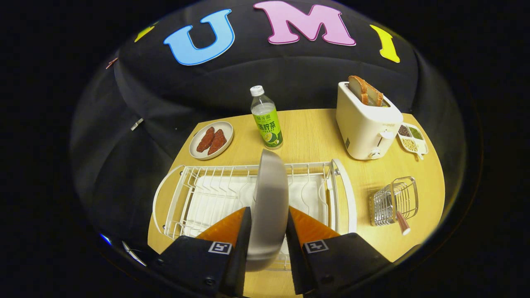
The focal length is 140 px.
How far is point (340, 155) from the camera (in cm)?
33.9
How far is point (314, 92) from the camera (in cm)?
48.7
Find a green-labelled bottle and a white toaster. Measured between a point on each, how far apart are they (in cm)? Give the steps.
Green-labelled bottle: at (267, 120), depth ≈ 30.7 cm
White toaster: at (366, 124), depth ≈ 21.6 cm
Offset across the image ≈ 20.1 cm
Depth offset = 30.7 - 21.6 = 9.1 cm
Total distance = √(offset across the image² + depth offset²) = √(20.1² + 9.1²) = 22.1 cm
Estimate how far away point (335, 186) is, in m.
0.220
